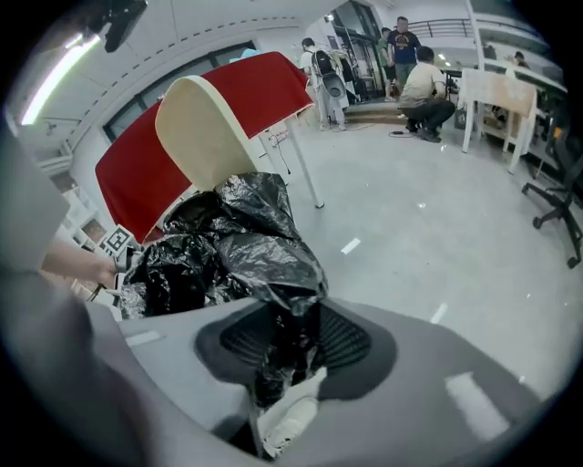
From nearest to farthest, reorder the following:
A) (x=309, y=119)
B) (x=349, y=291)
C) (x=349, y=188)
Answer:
(x=349, y=291) < (x=349, y=188) < (x=309, y=119)

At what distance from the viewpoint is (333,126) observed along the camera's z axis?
2.352 metres

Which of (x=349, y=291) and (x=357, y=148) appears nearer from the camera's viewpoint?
(x=349, y=291)

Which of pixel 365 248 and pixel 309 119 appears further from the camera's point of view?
pixel 309 119

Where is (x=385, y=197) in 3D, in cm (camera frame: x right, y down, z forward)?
(52.2, -18.8, 69.5)

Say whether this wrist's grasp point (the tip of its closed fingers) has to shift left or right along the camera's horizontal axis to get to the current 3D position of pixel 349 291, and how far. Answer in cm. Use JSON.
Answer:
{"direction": "right", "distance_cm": 20.9}

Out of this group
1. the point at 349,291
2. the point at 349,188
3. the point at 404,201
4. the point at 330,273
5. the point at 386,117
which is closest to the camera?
the point at 349,291

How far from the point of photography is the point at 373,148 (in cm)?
115.5

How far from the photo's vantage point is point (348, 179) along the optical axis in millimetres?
939

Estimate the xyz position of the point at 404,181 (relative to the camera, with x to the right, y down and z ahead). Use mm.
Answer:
(708, -316, 718)

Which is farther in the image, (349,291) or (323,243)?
(323,243)

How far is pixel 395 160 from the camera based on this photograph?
0.896m

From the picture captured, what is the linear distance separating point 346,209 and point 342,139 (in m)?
1.465

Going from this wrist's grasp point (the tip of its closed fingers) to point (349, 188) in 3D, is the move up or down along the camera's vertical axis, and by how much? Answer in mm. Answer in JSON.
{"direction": "up", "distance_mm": 334}

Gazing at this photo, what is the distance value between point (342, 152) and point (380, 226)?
1.082m

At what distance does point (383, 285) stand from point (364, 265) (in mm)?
105

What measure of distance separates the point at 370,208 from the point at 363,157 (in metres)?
0.708

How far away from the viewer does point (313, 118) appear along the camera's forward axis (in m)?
2.370

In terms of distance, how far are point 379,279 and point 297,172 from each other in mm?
1164

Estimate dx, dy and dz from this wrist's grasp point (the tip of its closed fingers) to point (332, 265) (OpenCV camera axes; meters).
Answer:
(0.165, 0.097, 0.454)

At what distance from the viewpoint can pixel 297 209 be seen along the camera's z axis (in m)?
0.916

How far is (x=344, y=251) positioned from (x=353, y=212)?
0.815 feet

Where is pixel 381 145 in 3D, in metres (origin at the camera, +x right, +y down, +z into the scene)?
(0.890, -0.871, 1.146)

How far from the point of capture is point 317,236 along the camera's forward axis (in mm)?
695

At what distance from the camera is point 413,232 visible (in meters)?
0.500

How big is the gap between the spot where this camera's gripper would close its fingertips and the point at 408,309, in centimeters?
49.2

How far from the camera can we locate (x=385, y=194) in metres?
0.708
